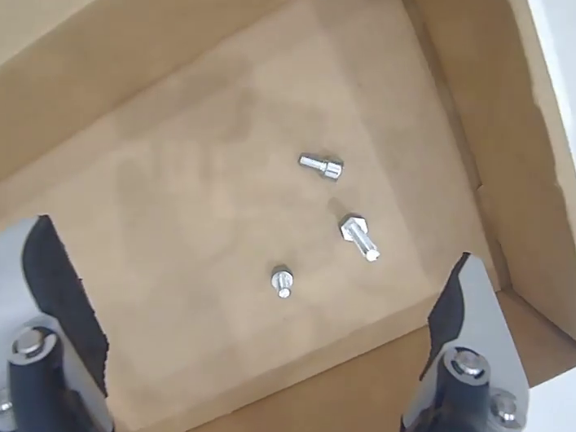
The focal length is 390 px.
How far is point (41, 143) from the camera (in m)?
0.192
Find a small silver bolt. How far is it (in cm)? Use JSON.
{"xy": [354, 229], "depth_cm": 21.4}
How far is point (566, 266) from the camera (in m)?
0.167
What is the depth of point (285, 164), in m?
0.208
